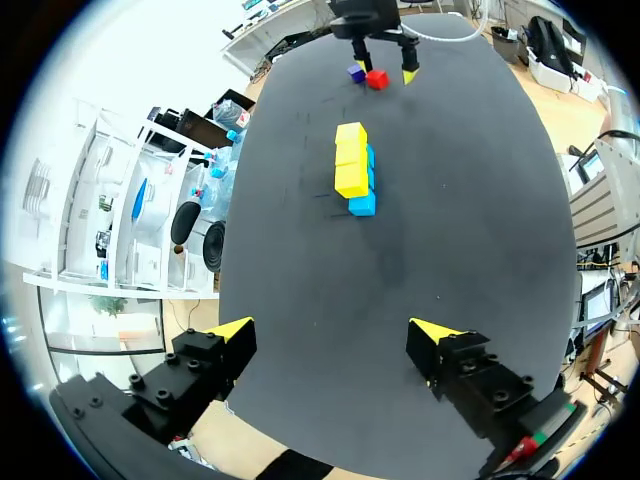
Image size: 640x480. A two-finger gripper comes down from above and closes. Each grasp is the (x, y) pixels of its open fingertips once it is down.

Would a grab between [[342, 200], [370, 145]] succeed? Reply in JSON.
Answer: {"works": false, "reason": "finger_hits_object"}

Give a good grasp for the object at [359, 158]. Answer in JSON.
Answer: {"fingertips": [[329, 160], [387, 165]]}

